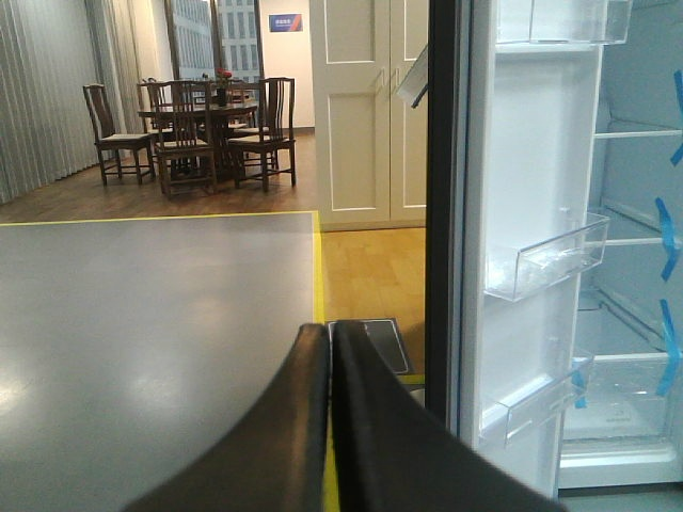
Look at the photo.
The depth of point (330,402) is 4.3 inches.
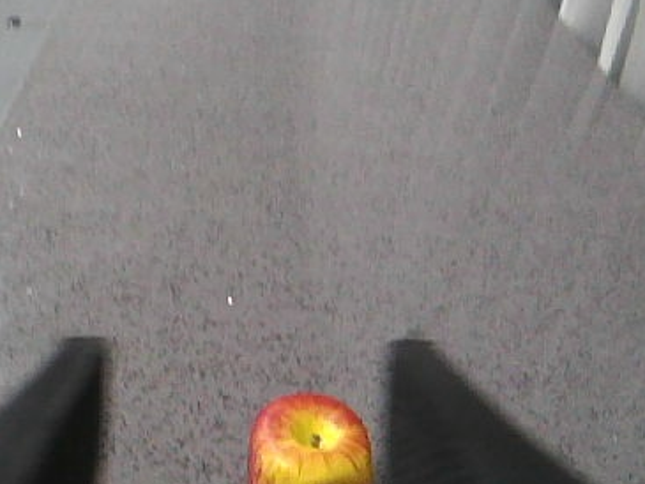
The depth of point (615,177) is 33.7 inches.
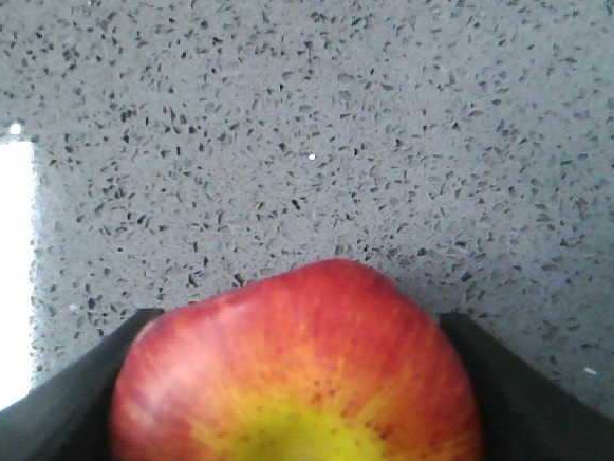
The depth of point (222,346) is 3.1 inches.
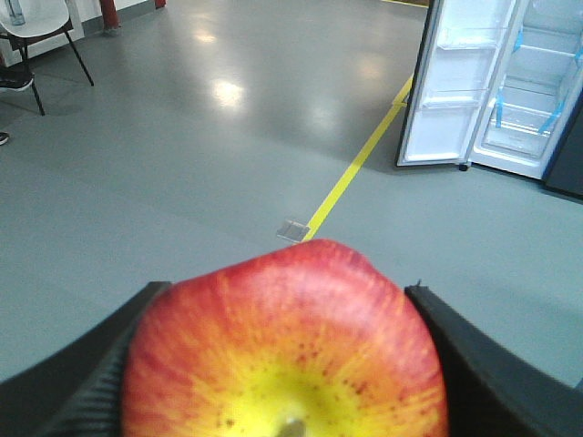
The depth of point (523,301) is 64.9 inches.
